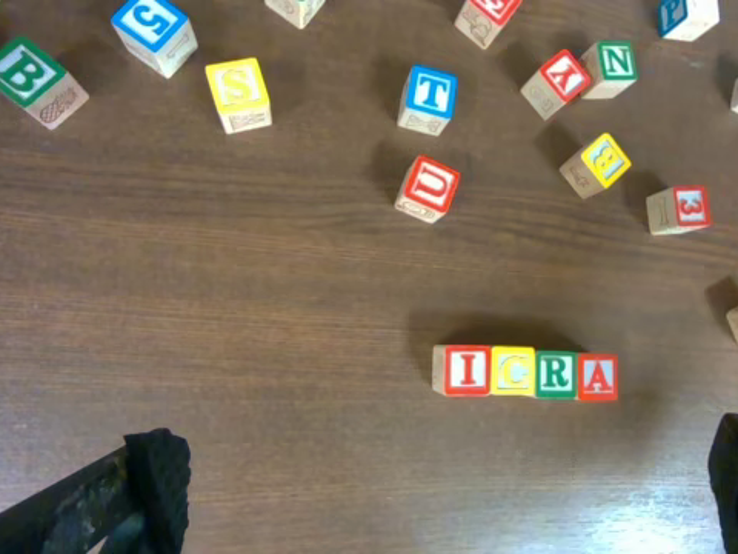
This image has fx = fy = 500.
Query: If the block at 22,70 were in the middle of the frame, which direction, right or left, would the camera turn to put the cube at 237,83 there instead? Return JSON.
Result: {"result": "right"}
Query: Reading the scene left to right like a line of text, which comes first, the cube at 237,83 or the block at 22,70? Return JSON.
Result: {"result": "the block"}
